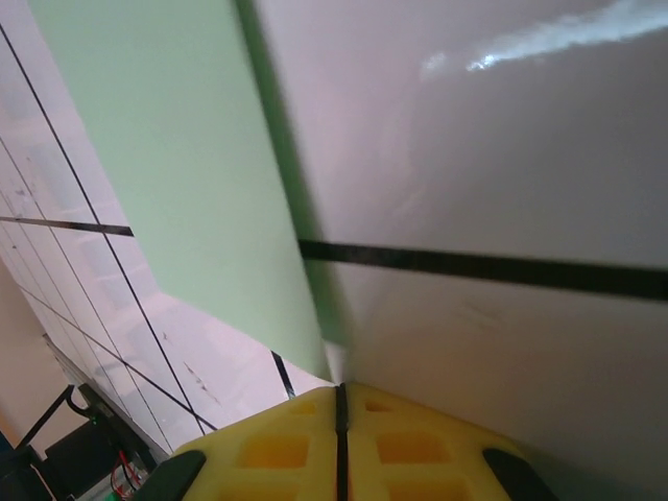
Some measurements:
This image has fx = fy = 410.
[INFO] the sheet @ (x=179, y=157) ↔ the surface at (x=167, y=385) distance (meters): 0.16
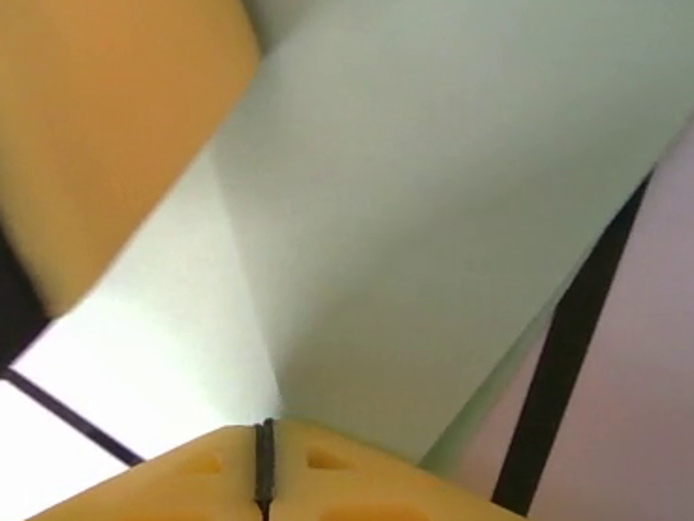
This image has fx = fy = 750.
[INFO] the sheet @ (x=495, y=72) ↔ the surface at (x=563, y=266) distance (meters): 0.02
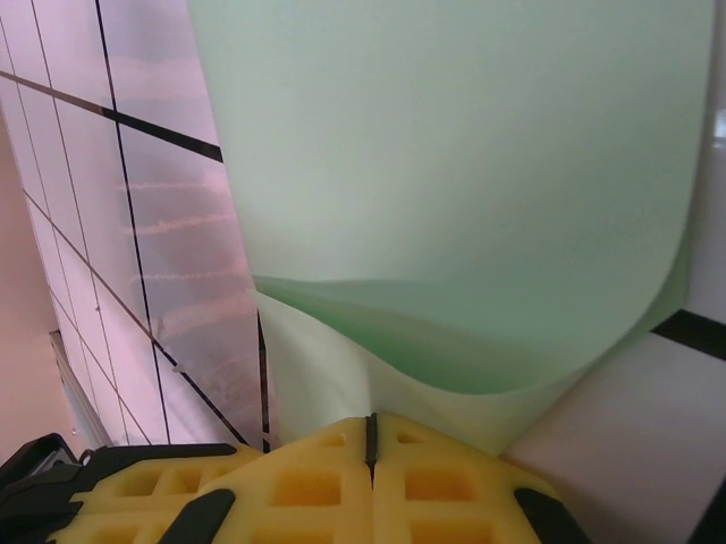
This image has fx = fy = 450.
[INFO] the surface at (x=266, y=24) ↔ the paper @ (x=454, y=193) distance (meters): 0.06
